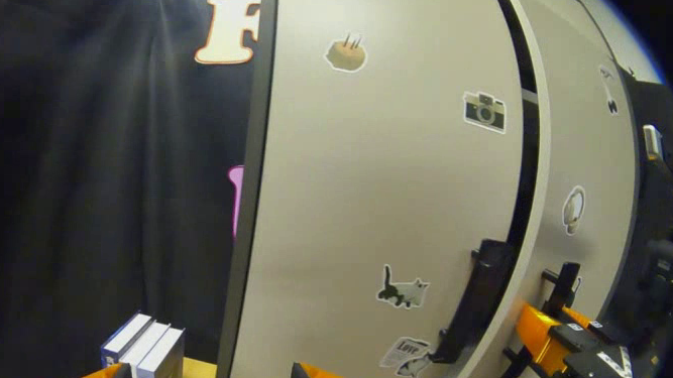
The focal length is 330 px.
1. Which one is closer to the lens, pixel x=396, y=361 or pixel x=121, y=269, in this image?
pixel x=396, y=361
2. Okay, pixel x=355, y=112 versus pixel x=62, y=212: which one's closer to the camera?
pixel x=355, y=112
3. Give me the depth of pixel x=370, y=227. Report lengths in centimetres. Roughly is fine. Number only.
29
